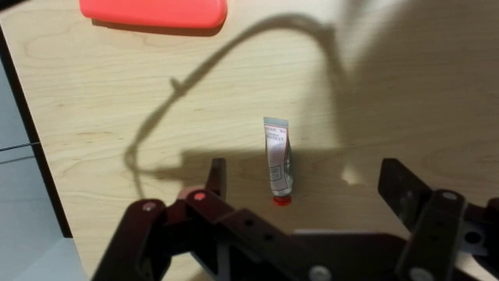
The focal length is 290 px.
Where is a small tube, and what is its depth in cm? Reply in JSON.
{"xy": [278, 160], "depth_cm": 24.5}
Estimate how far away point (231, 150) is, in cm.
27.1
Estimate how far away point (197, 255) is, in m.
0.114
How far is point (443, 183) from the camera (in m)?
0.253
